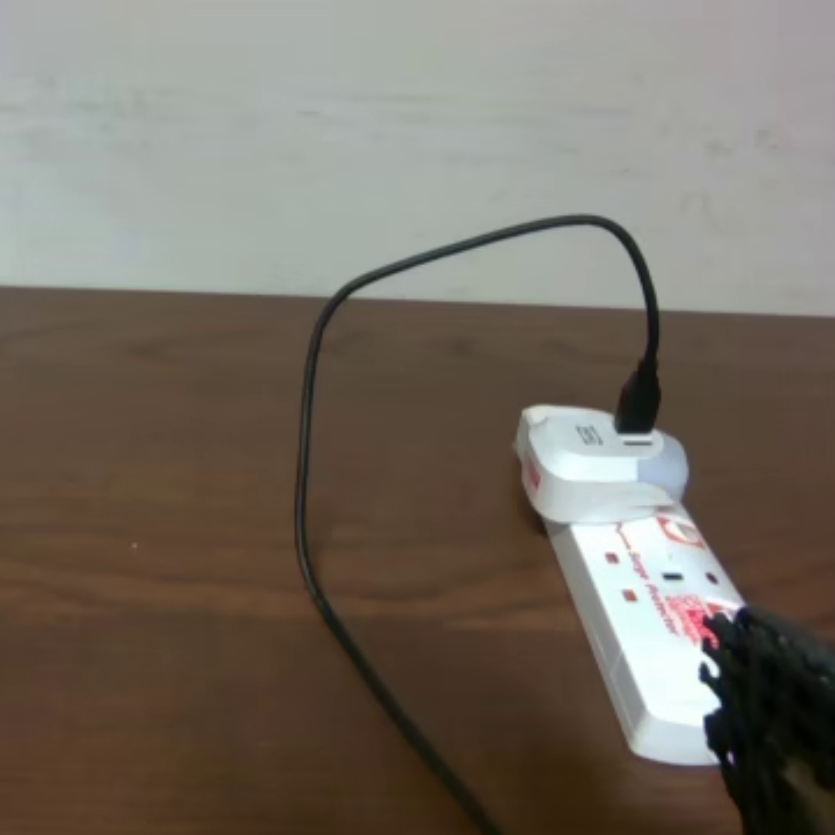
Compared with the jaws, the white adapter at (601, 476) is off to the right.
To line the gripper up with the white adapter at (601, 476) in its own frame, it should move 12.2 cm to the right and 9.3 cm down.
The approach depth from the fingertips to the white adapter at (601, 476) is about 22.1 cm.
